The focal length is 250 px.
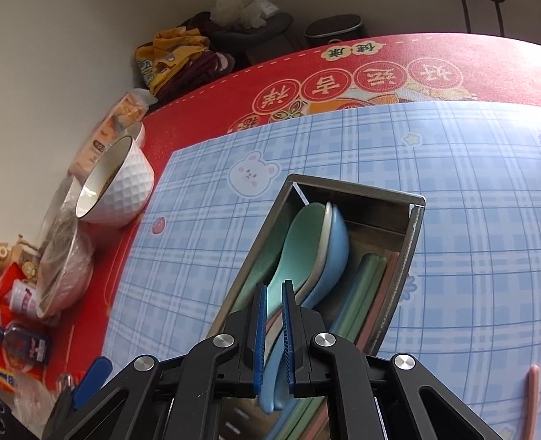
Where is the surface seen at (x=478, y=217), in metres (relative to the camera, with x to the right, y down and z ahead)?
(0.150, -0.004, 0.137)

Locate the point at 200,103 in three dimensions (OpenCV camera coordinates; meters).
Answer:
(-0.134, -0.223, 0.437)

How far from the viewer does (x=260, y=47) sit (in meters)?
0.822

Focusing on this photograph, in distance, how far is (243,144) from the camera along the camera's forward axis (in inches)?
11.70

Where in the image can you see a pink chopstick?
(530, 406)

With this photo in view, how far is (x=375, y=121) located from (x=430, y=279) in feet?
0.529

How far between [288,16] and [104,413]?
1084 mm

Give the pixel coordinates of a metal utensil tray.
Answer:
[411,238]

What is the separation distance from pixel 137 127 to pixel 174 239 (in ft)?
1.076

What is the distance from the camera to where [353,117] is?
239 millimetres

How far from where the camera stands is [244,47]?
0.718 m

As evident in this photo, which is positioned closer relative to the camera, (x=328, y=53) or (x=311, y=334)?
(x=311, y=334)

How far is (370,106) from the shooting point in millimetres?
237

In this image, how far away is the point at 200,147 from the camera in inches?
13.58

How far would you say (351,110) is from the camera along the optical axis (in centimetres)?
24.6

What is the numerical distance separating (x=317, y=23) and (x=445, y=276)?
105.5 centimetres

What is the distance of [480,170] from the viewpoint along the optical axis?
0.493 ft

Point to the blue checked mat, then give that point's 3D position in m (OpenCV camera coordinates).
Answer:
(481, 213), at (0.154, -0.007, 0.137)

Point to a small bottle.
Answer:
(22, 340)

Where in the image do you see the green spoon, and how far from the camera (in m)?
(301, 242), 0.163 m

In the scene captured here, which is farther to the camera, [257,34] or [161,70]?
[257,34]

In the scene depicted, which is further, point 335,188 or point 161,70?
point 161,70
